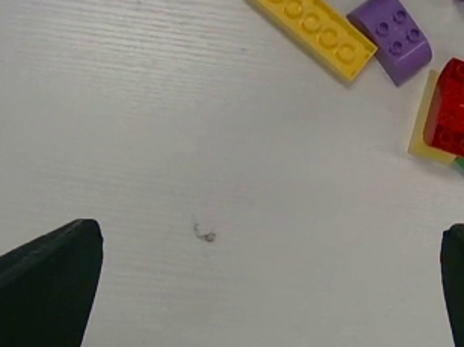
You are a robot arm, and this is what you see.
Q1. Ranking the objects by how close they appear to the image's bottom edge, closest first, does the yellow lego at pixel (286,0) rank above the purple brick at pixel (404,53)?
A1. No

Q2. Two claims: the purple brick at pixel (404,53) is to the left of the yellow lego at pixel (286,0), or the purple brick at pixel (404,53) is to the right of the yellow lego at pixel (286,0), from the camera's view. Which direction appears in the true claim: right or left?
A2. Right

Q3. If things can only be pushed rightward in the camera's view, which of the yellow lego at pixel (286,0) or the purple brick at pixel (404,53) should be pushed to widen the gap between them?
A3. The purple brick

